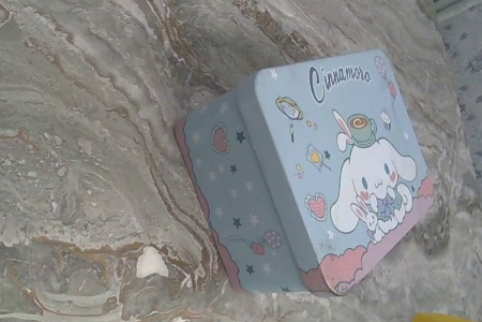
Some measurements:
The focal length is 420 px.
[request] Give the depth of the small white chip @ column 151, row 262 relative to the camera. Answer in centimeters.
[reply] 24.3 cm.
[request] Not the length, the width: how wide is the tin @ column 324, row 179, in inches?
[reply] 5.0 in.
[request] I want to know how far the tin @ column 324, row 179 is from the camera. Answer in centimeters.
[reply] 23.3 cm.
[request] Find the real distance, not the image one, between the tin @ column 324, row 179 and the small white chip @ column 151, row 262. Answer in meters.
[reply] 0.108 m.
